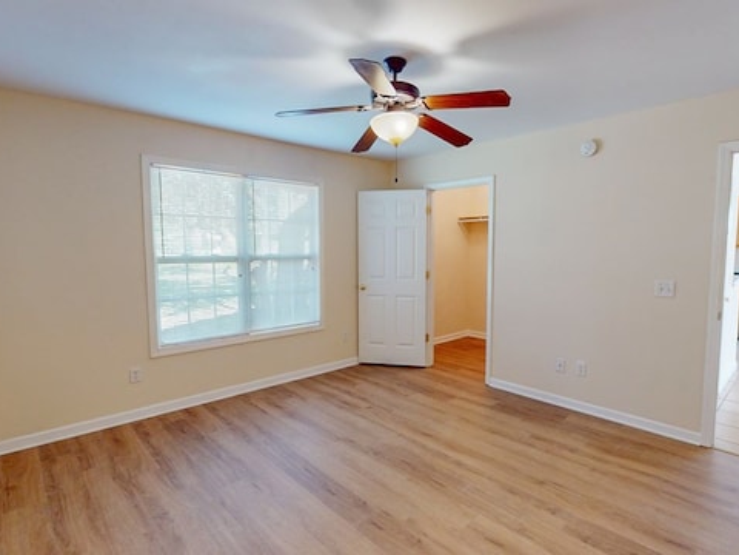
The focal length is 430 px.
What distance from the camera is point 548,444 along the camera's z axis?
289 cm

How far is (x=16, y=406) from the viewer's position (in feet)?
10.2

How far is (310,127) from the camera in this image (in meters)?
3.64

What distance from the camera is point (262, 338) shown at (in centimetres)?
424

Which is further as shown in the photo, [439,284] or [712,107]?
[439,284]

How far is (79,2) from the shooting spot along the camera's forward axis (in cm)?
189

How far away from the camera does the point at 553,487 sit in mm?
2378

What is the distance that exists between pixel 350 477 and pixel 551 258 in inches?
93.6

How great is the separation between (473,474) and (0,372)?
10.1 ft

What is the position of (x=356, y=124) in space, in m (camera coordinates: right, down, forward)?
(-0.09, -1.24, 3.52)

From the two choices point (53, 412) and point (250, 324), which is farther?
point (250, 324)

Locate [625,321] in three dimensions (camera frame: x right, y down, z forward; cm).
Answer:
(197, 34, 316)

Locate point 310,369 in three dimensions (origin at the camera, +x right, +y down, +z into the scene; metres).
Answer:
(-0.60, 0.96, 4.61)

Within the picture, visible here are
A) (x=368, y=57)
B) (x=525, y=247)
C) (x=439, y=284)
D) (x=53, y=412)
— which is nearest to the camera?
(x=368, y=57)

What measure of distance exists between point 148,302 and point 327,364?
6.17 ft

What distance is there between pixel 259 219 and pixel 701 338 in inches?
146

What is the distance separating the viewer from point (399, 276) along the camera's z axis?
4.80 meters

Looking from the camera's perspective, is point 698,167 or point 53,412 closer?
point 698,167

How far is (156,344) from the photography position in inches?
144

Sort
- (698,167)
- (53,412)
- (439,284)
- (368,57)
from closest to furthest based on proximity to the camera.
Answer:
(368,57), (698,167), (53,412), (439,284)

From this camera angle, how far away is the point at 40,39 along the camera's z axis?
225 cm

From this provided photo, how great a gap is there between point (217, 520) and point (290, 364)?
2.23m

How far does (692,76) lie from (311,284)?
3.57 metres
